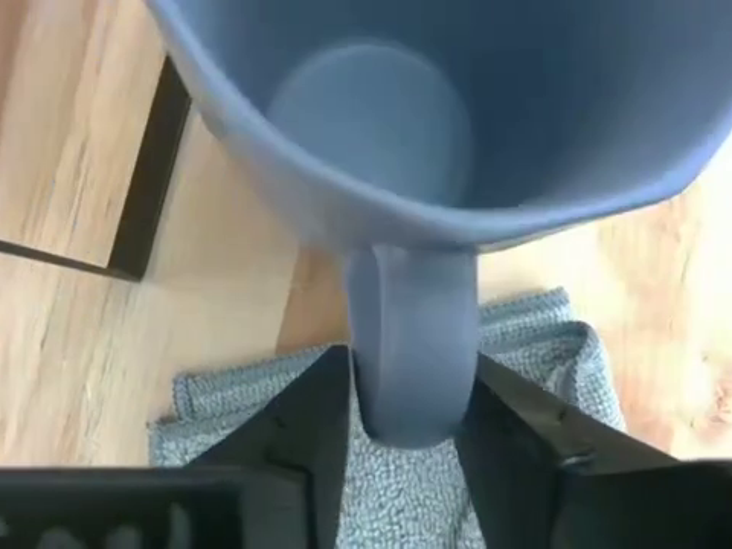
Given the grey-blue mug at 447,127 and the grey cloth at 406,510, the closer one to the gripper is the grey cloth.
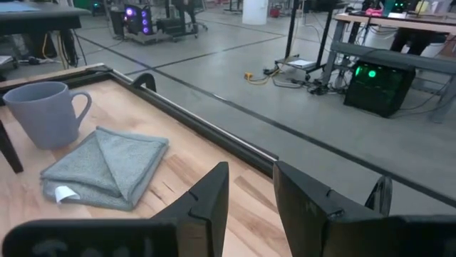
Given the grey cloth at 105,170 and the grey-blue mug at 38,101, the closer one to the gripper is the grey cloth.
